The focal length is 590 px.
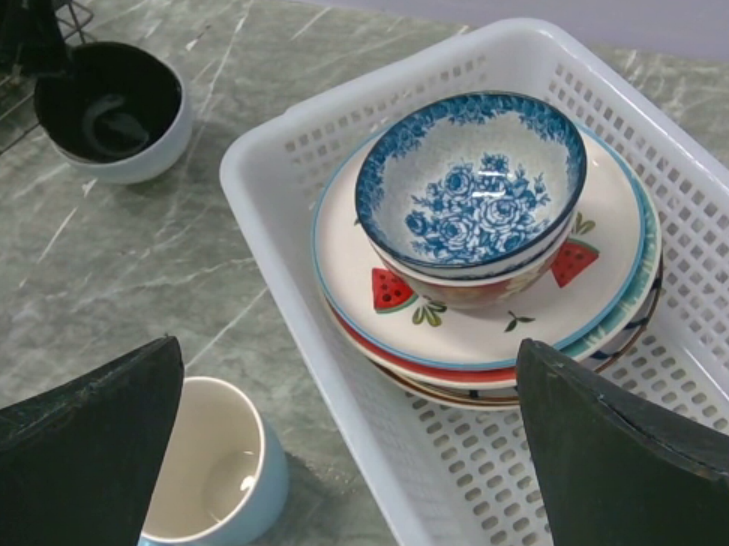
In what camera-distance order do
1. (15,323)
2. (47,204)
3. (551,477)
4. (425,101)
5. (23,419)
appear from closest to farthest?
(23,419)
(551,477)
(425,101)
(15,323)
(47,204)

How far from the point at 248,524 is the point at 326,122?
26.0 cm

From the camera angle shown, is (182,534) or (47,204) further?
(47,204)

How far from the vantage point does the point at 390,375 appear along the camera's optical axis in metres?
0.36

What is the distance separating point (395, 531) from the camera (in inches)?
10.37

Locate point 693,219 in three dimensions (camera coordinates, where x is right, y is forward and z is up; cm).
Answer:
(20.2, 35.9, 3.3)

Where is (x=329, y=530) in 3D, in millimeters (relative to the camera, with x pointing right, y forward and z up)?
(-22, 365, -160)

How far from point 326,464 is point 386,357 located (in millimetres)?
98

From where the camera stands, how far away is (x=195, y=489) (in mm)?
371

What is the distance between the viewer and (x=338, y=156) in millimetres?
431

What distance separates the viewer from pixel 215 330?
1.464ft

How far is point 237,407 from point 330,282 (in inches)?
3.78

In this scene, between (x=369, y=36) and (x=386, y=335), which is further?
(x=369, y=36)

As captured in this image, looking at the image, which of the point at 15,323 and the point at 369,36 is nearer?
the point at 15,323

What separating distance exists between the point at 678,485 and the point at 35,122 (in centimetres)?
66.1

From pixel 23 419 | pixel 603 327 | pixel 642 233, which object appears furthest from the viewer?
pixel 642 233

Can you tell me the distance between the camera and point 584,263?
352 mm

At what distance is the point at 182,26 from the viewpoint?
2.113 ft

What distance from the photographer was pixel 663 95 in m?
0.52

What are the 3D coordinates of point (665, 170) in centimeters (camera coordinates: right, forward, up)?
(18.8, 36.6, 6.4)

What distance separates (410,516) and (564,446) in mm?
171

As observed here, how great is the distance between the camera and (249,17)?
2.095 ft

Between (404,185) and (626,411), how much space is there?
0.871 feet
